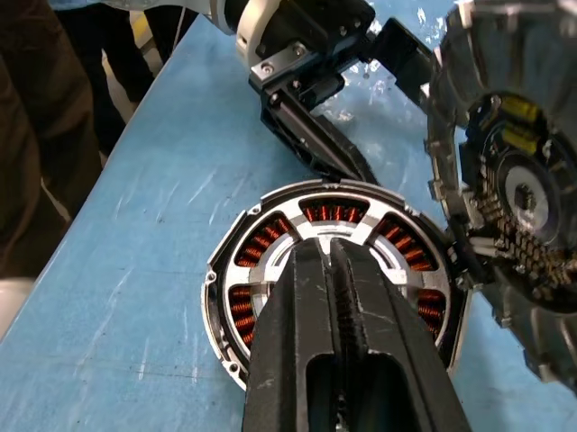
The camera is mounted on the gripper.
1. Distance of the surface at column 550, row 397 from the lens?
5.4 inches.
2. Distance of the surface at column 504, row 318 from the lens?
3.9 inches.
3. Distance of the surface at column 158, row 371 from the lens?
6.0 inches.
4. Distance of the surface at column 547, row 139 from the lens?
3.0 inches.
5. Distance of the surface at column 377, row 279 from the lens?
2.9 inches.
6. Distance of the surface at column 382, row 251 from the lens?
4.8 inches.
